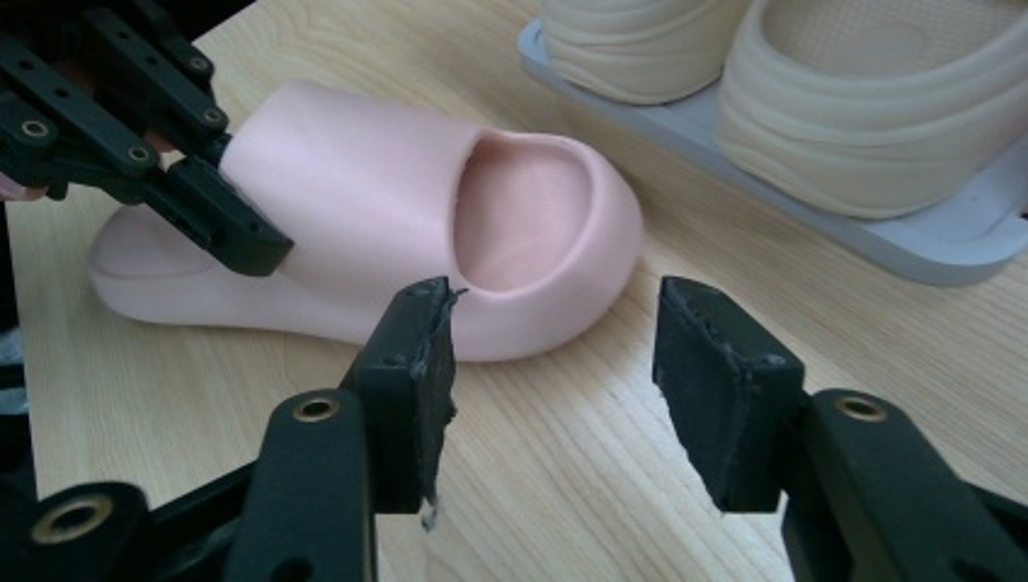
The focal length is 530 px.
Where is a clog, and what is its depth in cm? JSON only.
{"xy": [413, 195], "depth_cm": 16.9}
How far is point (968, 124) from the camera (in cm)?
14.8
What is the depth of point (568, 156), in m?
0.191
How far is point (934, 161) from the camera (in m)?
0.156
